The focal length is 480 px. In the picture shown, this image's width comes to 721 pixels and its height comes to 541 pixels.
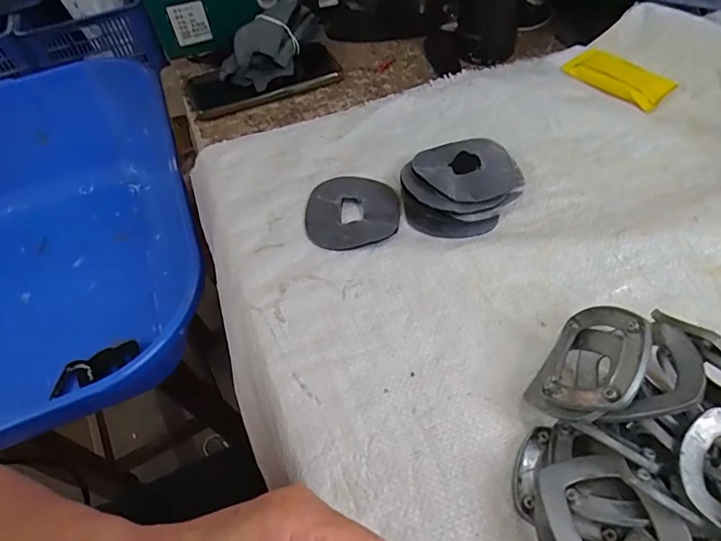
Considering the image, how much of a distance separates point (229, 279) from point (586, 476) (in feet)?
0.893

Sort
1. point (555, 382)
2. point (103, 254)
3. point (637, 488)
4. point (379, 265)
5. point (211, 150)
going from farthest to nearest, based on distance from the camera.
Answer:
point (103, 254) → point (211, 150) → point (379, 265) → point (555, 382) → point (637, 488)

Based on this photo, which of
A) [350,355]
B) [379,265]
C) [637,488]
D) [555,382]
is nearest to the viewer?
[637,488]

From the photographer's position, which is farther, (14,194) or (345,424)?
(14,194)

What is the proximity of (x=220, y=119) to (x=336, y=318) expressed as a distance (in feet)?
0.921

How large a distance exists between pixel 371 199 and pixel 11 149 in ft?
2.335

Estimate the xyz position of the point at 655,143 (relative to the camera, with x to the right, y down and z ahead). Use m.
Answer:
(0.266, -0.114, 0.436)

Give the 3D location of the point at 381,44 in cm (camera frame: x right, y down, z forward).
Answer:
(2.5, -27.8, 59.6)

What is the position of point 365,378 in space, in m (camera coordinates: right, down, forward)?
(0.004, 0.070, 0.315)

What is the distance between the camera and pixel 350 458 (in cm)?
28.5

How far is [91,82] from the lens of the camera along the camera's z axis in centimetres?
76.1

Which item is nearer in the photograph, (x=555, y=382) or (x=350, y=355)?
(x=555, y=382)

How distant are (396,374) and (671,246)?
0.721ft

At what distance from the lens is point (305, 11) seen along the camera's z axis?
1.844 ft

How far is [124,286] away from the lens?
715 millimetres

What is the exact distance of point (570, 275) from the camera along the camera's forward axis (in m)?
0.348

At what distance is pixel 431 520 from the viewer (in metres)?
0.262

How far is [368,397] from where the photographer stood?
1.004 ft

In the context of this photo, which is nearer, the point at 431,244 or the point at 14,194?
the point at 431,244

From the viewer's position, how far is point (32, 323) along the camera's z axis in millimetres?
693

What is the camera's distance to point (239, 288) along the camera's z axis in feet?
1.205

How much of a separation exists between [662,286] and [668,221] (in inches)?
2.14

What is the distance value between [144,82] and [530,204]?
63.2 centimetres
